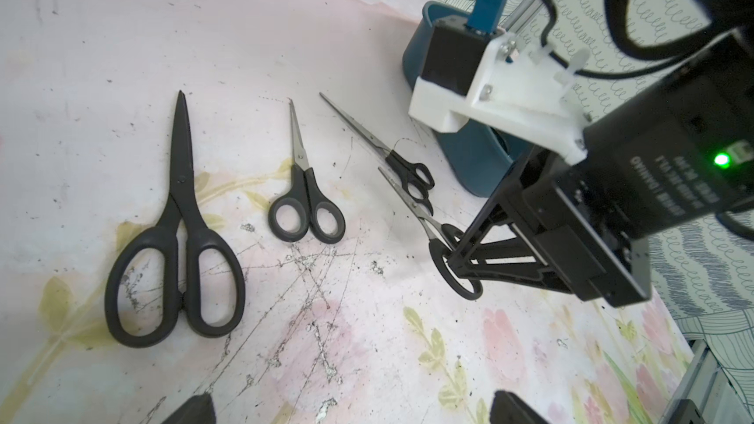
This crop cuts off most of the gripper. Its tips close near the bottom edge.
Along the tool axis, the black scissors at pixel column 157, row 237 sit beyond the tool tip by 98mm.
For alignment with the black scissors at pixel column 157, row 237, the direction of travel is left.
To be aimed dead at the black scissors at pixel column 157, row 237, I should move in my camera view up.
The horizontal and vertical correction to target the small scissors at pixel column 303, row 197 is 39mm to the left and 12mm up.
